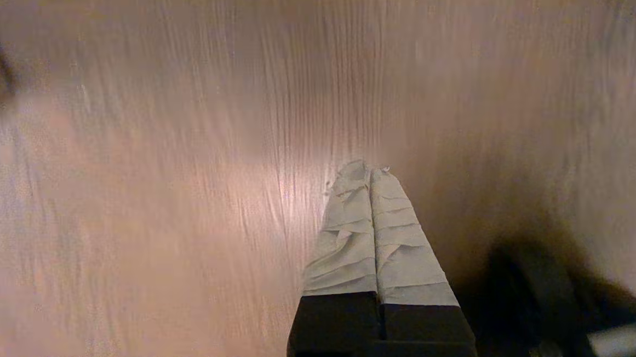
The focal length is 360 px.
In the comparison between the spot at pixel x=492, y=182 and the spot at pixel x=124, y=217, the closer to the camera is the spot at pixel x=124, y=217.
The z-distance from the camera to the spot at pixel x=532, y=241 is 56.2 centimetres.
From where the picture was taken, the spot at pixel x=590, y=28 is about 39.2 centimetres away.
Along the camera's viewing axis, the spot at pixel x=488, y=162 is 46.3 centimetres out.
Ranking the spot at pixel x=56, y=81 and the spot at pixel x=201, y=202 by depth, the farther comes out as the spot at pixel x=201, y=202.
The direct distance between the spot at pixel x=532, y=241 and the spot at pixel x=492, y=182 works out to 16.7 centimetres.
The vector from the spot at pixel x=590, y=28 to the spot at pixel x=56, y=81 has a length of 55.1 centimetres.
